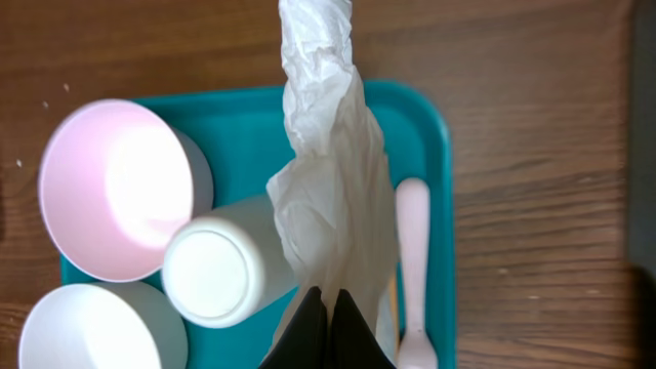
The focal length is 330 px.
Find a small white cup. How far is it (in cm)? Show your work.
Position in the image: (227, 270)
Edge pixels: (207, 213), (241, 321)
Apparent size = √((241 − 207)² + (321 − 213)²) = 113 px
Real size ≈ 5.5 cm
Distance from the camera = focal length × real size ÷ apparent size = 330 × 5.5 ÷ 113 = 16.1 cm
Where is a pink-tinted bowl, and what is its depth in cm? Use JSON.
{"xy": [126, 177], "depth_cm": 25.7}
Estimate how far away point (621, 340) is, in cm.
20.6
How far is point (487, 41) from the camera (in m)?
0.215
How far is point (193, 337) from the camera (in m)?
0.261
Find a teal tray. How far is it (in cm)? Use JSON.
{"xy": [231, 119], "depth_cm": 24.7}
